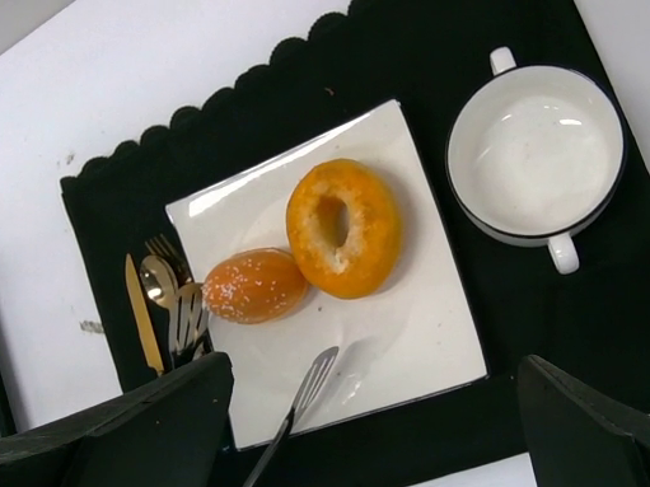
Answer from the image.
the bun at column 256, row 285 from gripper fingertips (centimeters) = 22.9
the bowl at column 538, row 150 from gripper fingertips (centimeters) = 24.4
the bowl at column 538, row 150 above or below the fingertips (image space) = above
